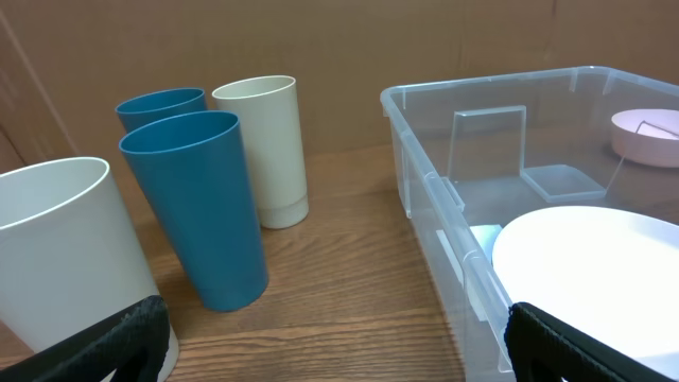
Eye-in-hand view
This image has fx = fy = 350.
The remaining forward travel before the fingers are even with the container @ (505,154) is 369 mm.
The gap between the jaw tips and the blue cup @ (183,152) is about 182 mm.
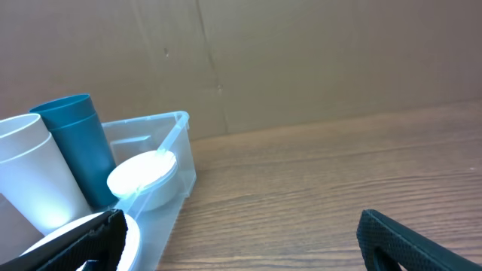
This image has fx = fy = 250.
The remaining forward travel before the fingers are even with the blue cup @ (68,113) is 287 mm.
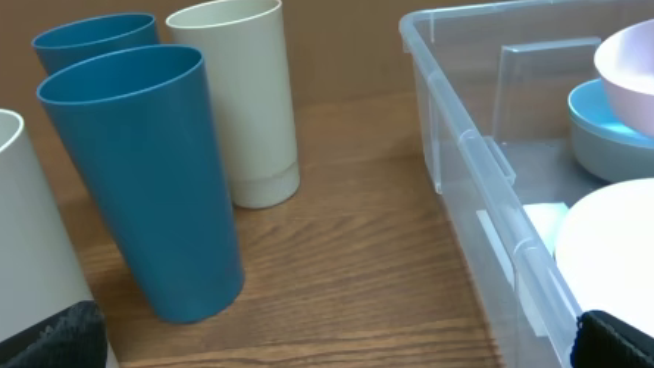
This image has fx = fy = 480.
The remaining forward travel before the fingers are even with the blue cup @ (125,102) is 148 mm.
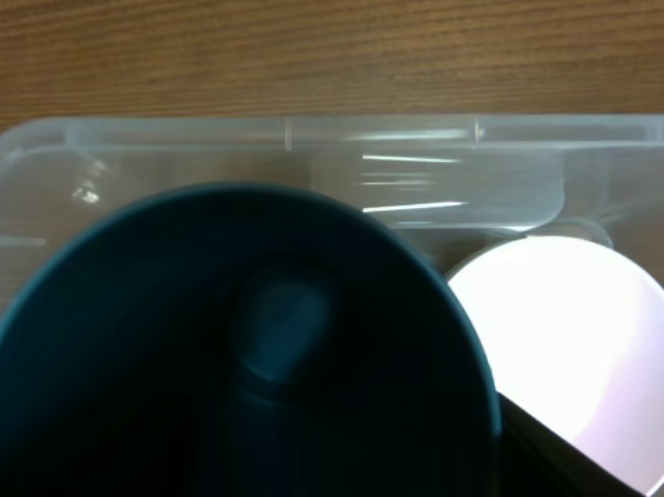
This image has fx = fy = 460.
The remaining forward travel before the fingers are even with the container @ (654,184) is 182 mm.
